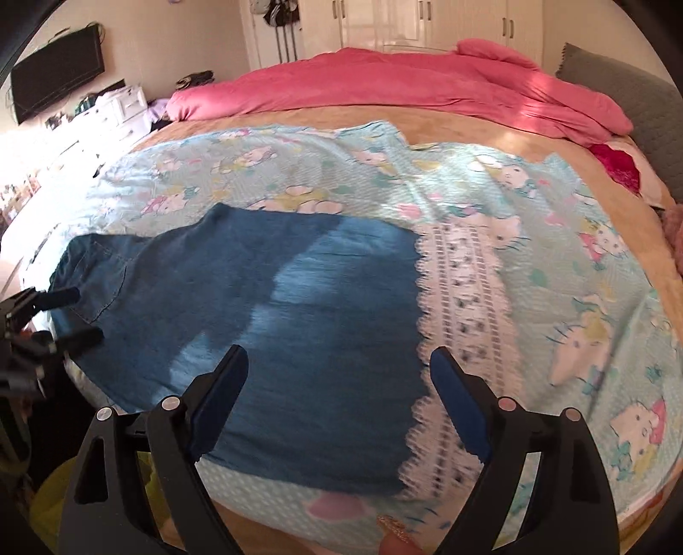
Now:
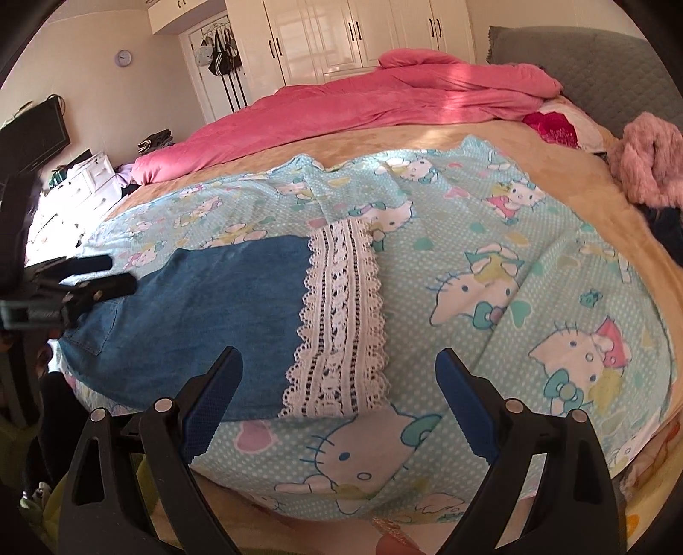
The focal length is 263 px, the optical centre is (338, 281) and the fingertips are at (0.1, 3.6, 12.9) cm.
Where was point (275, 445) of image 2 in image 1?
[368, 517]
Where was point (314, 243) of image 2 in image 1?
[423, 245]
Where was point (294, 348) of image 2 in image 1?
[412, 399]
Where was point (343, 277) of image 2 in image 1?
[474, 308]
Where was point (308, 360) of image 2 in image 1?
[437, 424]
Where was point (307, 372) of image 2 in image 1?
[436, 441]
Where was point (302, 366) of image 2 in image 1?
[428, 431]
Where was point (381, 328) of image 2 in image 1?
[518, 390]
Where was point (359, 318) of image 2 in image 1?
[502, 375]
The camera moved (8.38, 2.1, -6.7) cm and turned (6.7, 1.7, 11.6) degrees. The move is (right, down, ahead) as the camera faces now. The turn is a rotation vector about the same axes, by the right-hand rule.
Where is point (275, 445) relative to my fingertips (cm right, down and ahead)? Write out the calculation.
In image 1: (368, 517)
Lens distortion: too large to triangulate
Depth by eye ~ 15.2 cm
Right of the camera ~ -4.4 cm
Down from the camera ~ 11.3 cm
Offset = (right, down, depth) - fingertips = (-4.4, 11.3, 15.2) - (0.1, 3.6, 12.9) = (-4.5, 7.7, 2.3) cm
Between the fingers? no
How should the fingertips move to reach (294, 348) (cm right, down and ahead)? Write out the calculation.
In image 1: (412, 399)
Lens distortion: large, but it mostly cancels out here
Without the rotation = (412, 399) rotated by (-6.7, -1.7, -11.6) degrees = (434, 419)
Shift in x = 434 - 294 = 140 px
Pixels from centre = 434 - 338 = 96 px
Depth = (focal length * move right - pixels from centre * move ahead) / shift = (263 * 8.38 - 96 * (-6.7)) / 140 = (2203.94 - (-643.2)) / 140 = 2847.14 / 140 = 20.3 cm
Right of the camera ~ -3.5 cm
Down from the camera ~ 5.3 cm
Offset = (right, down, depth) - fingertips = (-3.5, 5.3, 20.3) - (0.1, 3.6, 12.9) = (-3.6, 1.7, 7.4) cm
Between the fingers? no
